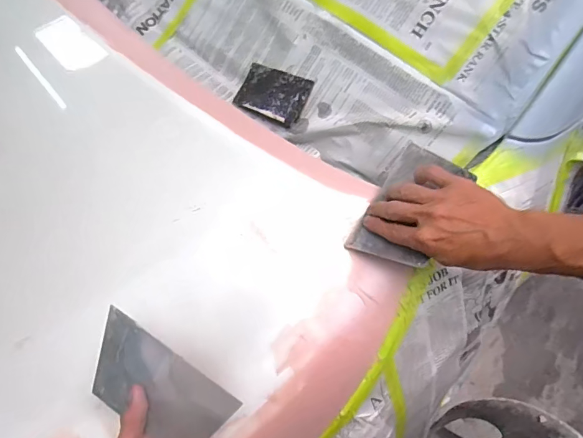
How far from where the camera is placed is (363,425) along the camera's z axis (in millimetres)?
492

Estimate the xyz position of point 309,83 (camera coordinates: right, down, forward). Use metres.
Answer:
(0.027, -0.196, 0.590)

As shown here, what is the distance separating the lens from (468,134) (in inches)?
20.10

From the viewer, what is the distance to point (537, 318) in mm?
1628

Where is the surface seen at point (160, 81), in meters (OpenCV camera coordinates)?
(-0.188, -0.197, 0.586)

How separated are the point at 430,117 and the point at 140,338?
42.4cm

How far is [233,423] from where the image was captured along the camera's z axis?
425 mm

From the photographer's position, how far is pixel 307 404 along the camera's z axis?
0.45m

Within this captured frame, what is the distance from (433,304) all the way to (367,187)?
0.16 metres

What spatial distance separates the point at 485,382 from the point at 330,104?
1485mm

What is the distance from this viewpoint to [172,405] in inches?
14.66

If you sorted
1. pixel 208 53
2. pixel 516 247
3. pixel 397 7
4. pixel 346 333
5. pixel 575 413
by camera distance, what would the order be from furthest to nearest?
pixel 575 413, pixel 208 53, pixel 397 7, pixel 346 333, pixel 516 247

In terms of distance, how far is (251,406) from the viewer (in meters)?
0.43

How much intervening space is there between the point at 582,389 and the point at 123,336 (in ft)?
5.94

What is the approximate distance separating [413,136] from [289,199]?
18.3cm

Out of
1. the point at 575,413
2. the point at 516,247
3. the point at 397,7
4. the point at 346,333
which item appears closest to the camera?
the point at 516,247

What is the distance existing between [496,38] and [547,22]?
56 millimetres

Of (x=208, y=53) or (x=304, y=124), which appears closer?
(x=304, y=124)

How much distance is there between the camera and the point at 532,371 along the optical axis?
5.247ft

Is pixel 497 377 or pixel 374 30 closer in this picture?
pixel 374 30

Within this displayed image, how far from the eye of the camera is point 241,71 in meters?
0.64

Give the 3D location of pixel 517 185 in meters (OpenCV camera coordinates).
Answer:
(0.272, -0.040, 0.486)
